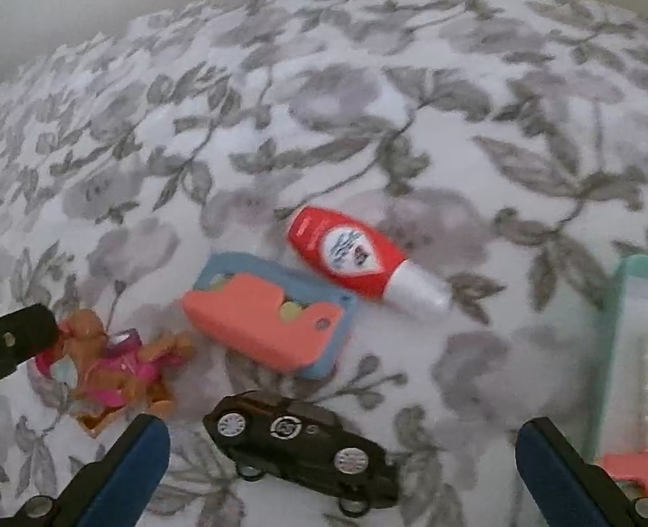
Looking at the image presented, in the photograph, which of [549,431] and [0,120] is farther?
[0,120]

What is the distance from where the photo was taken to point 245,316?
0.169m

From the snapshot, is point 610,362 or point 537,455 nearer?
point 537,455

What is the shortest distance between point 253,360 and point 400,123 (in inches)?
5.99

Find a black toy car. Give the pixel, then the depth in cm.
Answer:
(305, 446), 12.8 cm

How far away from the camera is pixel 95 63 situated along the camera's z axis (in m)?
0.415

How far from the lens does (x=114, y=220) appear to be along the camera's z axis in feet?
0.819

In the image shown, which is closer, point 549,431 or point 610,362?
point 549,431

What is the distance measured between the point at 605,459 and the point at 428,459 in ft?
0.218

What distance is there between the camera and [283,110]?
0.825 feet

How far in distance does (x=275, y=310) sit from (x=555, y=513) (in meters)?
0.125

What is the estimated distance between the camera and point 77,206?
0.263 metres

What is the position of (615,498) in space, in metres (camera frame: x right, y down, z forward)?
(0.059, 0.046, 0.060)

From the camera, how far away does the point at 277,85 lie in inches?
10.69

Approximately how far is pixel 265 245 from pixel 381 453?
119 mm

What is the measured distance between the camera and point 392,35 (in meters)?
0.279

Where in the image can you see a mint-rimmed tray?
(615, 360)

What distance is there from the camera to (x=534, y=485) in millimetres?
85

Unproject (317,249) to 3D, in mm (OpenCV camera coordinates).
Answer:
(-3, -6, 180)
